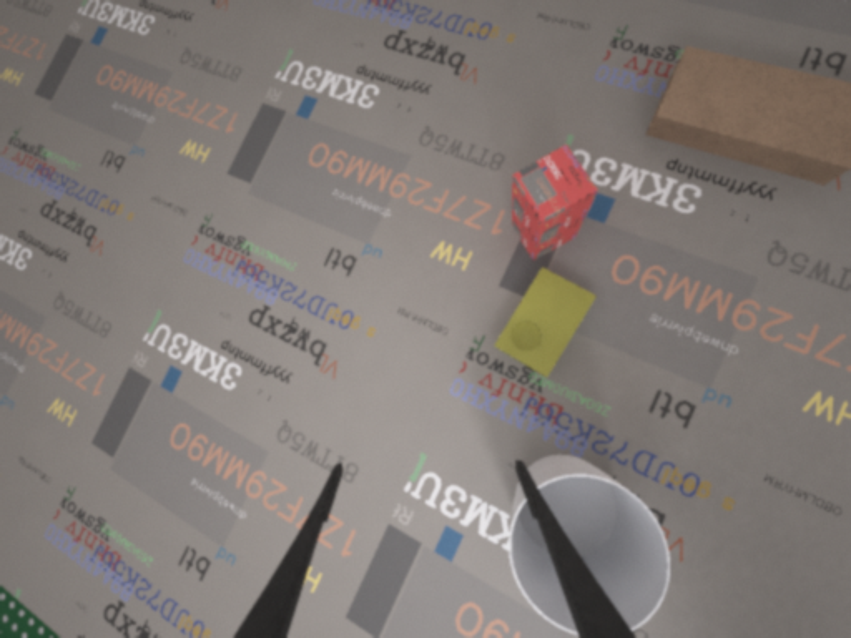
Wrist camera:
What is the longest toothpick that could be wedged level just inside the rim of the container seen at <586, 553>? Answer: About 0.09 m.
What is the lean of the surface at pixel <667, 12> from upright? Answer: About 90 deg.
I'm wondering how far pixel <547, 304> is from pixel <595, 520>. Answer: About 0.19 m.
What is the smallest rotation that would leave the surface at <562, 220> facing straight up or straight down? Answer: About 90 deg.
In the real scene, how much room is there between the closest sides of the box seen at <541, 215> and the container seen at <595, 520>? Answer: About 0.17 m.
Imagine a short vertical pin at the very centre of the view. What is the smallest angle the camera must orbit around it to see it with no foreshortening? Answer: About 76 deg.
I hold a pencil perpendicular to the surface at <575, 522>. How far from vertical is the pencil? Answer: About 0 deg.
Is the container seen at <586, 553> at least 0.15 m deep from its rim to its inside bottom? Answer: No.
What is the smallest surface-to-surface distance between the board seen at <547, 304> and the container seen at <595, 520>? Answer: About 0.07 m.
